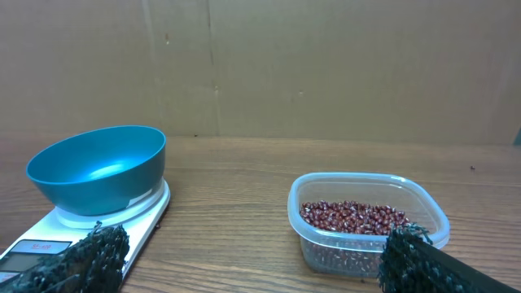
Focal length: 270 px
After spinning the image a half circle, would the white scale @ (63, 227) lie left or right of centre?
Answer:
right
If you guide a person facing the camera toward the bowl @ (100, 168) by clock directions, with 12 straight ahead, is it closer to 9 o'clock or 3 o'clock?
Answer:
3 o'clock
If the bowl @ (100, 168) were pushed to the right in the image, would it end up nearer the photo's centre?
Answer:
yes
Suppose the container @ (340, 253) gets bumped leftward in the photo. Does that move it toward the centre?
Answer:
yes
